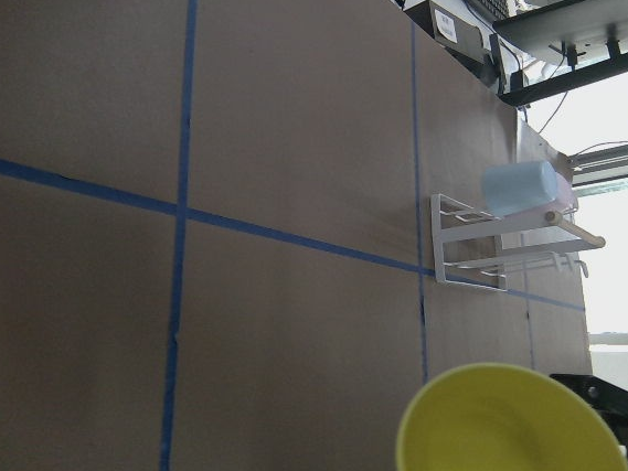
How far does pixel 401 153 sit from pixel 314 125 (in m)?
0.19

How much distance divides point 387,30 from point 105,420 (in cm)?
63.0

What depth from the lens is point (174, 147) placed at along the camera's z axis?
441 mm

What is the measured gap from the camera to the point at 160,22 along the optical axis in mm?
447

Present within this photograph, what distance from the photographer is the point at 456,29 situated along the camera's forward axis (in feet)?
3.38

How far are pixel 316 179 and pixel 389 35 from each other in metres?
0.30

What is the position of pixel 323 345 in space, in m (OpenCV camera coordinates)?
(0.011, 0.118, 0.549)

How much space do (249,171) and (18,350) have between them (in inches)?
10.04

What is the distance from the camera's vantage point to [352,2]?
2.242ft

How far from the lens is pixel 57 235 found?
358mm

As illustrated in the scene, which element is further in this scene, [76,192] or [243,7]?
[243,7]

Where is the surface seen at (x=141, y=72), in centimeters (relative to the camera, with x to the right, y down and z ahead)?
(-14.4, -13.7, 42.6)

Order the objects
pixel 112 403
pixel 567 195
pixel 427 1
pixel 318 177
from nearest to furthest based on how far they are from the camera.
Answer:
pixel 112 403
pixel 318 177
pixel 567 195
pixel 427 1

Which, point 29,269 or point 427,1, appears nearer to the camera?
point 29,269

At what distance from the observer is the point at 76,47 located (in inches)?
15.18

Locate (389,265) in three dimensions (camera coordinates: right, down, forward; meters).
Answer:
(0.097, 0.038, 0.665)

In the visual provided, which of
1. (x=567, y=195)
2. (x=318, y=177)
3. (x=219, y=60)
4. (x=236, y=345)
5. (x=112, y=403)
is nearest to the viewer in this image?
(x=112, y=403)

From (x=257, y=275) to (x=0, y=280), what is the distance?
0.727ft

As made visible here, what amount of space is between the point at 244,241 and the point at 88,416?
198 mm

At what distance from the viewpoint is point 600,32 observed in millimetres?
1045

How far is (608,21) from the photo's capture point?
98.6cm

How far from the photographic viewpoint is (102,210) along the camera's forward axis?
0.39m

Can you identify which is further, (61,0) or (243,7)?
(243,7)
